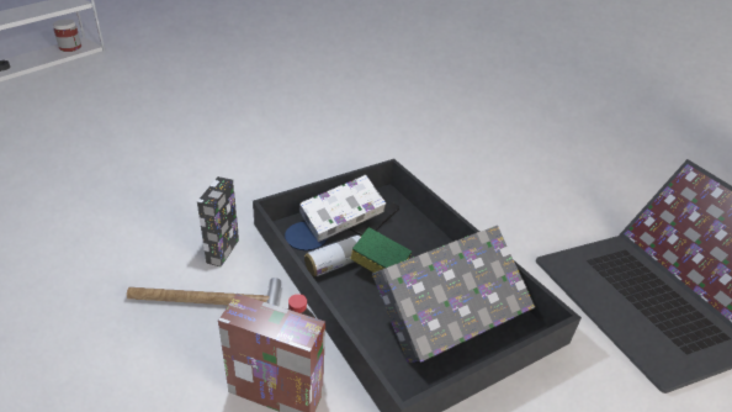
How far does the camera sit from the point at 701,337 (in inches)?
43.31

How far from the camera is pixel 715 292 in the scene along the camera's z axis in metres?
1.16

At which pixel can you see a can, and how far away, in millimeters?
[330,257], 1142 millimeters

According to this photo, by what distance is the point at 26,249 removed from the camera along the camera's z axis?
3.794 ft

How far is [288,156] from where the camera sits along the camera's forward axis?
5.030 feet

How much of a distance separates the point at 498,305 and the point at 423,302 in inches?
6.26

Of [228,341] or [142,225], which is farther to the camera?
[142,225]

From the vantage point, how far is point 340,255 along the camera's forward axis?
1.15 metres

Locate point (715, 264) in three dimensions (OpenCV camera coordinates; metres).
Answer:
(0.702, 0.118, 1.169)

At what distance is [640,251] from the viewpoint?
1287 mm

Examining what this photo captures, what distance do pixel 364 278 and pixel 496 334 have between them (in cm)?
28.6

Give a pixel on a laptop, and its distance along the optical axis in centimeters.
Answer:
(700, 280), 118.3 centimeters

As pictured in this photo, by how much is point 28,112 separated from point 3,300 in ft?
2.80

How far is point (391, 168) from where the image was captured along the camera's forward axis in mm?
1418

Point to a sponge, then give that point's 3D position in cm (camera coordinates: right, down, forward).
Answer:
(378,252), at (2.4, 9.5, 112.1)

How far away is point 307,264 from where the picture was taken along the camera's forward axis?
1.15 m

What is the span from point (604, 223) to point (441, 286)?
0.58 meters

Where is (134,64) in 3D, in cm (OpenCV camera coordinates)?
(-88.5, -54.0, 197.1)

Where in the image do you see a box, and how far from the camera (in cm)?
[341, 207], 125.5 cm

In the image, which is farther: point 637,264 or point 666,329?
point 637,264
